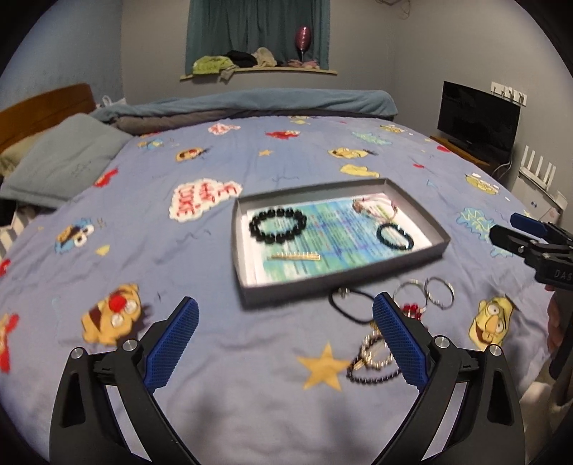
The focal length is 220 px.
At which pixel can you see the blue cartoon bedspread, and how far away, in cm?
(214,286), 25.6 cm

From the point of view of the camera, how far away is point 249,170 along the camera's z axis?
50.7 cm

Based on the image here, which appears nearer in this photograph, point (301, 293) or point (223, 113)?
point (301, 293)

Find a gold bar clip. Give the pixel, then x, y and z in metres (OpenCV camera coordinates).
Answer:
(295,256), at (0.012, 0.026, 0.289)

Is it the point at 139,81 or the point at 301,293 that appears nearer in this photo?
the point at 301,293

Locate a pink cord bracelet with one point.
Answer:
[374,206]

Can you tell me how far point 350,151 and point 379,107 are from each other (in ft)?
2.527

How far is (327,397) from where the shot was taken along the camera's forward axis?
0.517 ft

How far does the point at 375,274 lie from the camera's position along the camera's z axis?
0.248 meters

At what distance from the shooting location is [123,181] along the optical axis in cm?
48.2

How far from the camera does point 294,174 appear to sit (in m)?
0.486

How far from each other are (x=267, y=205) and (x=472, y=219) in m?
0.429

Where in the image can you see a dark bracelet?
(395, 236)

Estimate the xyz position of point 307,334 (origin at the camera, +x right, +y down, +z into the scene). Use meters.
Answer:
(0.021, 0.099, 0.205)

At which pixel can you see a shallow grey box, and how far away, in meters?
(343, 277), 0.235 meters

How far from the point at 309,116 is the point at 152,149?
796mm

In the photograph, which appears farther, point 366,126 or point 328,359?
point 366,126

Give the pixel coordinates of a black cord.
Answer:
(349, 304)

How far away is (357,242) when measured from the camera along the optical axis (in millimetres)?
310

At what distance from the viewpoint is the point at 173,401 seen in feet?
0.460

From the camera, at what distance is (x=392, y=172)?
19.98 inches

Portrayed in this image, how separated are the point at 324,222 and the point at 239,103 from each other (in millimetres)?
972

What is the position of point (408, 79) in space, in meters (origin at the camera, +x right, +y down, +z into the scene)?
(1.245, -1.604, 1.572)
